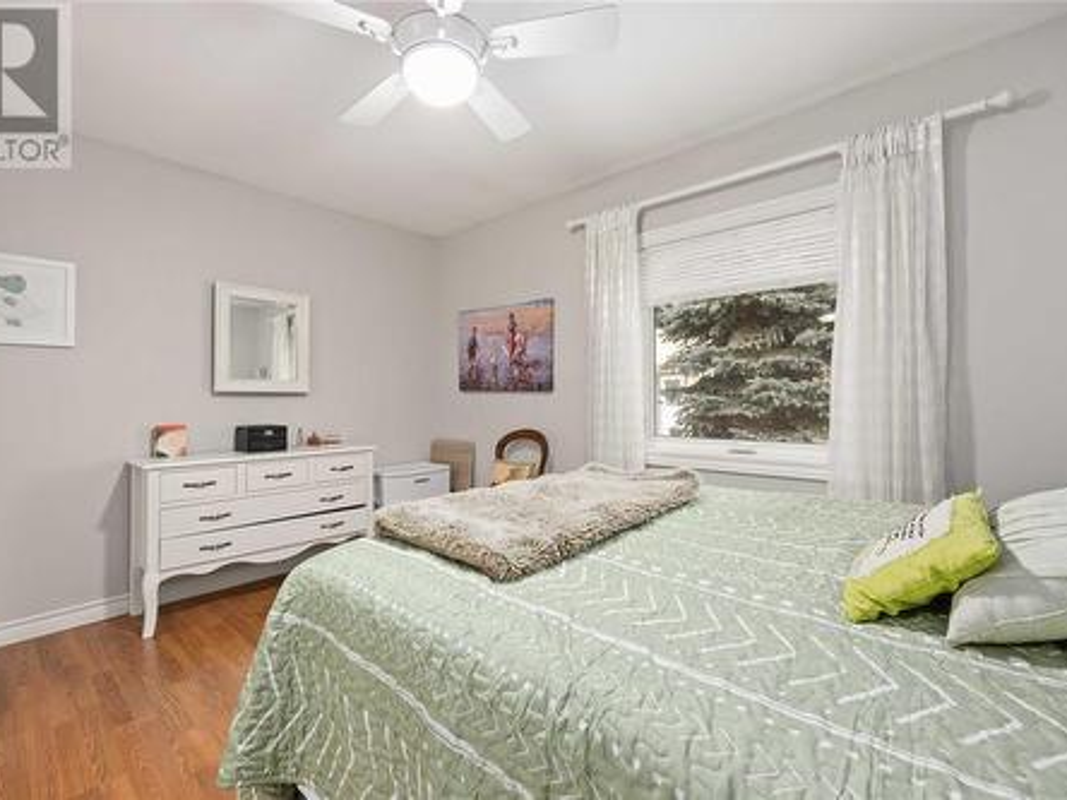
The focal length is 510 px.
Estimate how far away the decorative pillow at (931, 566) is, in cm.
94.3
